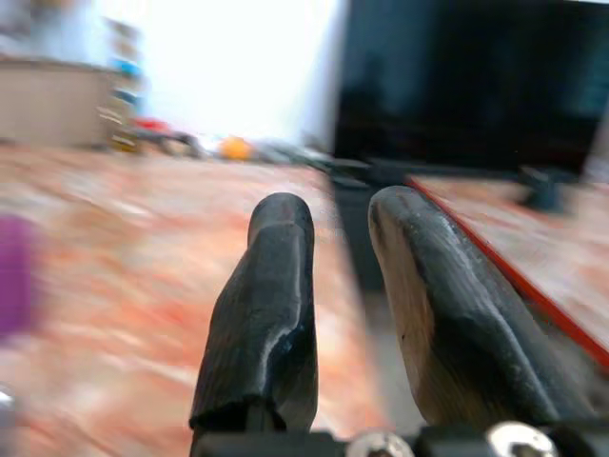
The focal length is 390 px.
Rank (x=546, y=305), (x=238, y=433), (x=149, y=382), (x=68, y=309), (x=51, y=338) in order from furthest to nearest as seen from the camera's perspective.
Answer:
(x=546, y=305)
(x=68, y=309)
(x=51, y=338)
(x=149, y=382)
(x=238, y=433)

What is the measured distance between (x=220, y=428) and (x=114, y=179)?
809mm

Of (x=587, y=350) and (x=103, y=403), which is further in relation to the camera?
(x=587, y=350)

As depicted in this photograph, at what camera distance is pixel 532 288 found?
17.73 inches

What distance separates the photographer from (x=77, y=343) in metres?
0.289

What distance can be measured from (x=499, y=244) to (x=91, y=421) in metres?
0.570

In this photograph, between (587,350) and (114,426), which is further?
(587,350)

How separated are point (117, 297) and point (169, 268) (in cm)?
7.3

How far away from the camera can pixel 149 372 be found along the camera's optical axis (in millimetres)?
267

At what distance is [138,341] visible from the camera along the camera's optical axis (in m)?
0.297

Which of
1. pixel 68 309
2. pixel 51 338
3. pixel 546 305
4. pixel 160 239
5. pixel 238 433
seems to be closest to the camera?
pixel 238 433

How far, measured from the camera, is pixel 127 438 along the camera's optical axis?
0.216 m

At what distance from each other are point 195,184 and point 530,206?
0.663m

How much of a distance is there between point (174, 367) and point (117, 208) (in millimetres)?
394

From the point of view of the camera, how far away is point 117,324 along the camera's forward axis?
0.315 metres

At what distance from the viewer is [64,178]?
75.6cm

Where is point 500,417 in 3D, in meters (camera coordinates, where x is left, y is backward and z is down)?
(-0.040, -0.077, 0.039)

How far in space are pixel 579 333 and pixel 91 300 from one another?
460mm

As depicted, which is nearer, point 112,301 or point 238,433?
point 238,433

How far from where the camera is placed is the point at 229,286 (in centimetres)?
7.7

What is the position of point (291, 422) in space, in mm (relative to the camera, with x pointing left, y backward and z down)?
(2, -80, 42)

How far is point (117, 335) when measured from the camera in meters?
0.302

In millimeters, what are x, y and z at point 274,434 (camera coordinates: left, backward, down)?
(5, -65, 36)
